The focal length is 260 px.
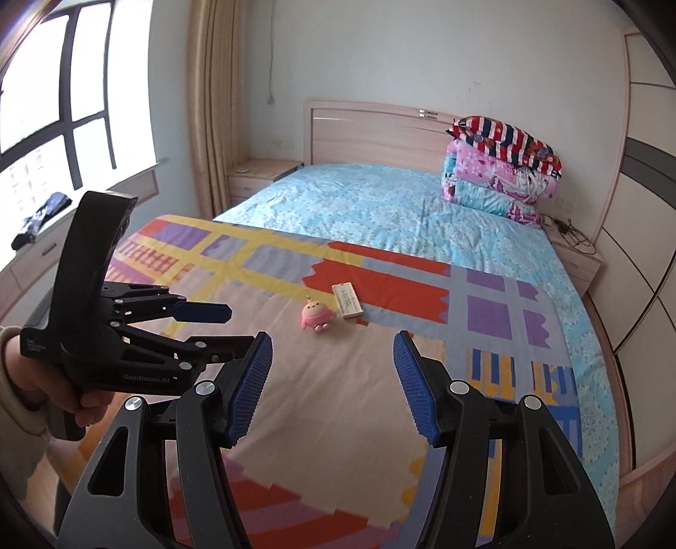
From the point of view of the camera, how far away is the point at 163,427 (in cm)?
5.8

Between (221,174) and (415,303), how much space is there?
1.849m

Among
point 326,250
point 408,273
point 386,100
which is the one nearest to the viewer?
point 408,273

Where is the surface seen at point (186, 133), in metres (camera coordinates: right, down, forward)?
(-1.049, -0.979, 1.383)

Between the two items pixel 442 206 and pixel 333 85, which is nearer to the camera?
pixel 442 206

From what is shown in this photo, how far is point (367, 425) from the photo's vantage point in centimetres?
19.3

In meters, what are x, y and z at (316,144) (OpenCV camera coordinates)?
(-0.166, -0.995, 1.814)

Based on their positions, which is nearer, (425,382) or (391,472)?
(425,382)

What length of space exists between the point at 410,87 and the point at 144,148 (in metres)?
1.788

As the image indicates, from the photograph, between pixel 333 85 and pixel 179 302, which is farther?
pixel 333 85

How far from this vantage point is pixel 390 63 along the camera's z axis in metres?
1.288

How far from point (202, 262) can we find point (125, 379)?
0.295 m

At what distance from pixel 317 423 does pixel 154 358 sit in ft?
0.470

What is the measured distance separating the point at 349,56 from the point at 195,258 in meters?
1.805

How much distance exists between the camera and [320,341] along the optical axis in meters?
0.262

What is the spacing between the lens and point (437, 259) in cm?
85.8

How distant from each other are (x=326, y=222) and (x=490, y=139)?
3.150ft

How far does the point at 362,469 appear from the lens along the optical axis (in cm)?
16.3

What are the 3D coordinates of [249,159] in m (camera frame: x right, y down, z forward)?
(-0.785, -1.028, 2.067)

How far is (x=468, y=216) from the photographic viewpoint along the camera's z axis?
3.825 feet

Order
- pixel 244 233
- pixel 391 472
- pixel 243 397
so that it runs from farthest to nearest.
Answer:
1. pixel 244 233
2. pixel 391 472
3. pixel 243 397

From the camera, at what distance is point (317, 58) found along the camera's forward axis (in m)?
1.404

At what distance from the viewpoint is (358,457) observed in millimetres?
171
